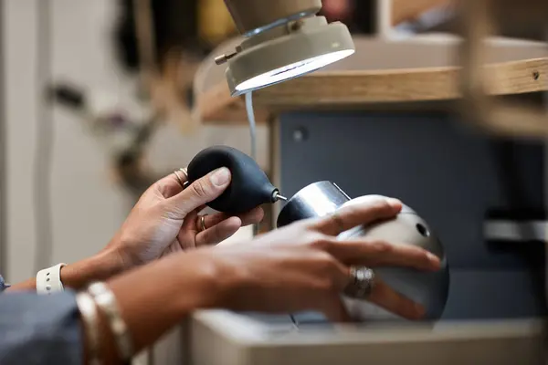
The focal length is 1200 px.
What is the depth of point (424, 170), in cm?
156.3
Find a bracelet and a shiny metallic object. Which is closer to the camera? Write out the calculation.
Bracelet: at (113, 318), depth ≈ 99.8 cm
Shiny metallic object: at (384, 231), depth ≈ 115.6 cm
Depths: 99.8 < 115.6
Closer: bracelet
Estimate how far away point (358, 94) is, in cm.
145.5
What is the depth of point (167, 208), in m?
1.436
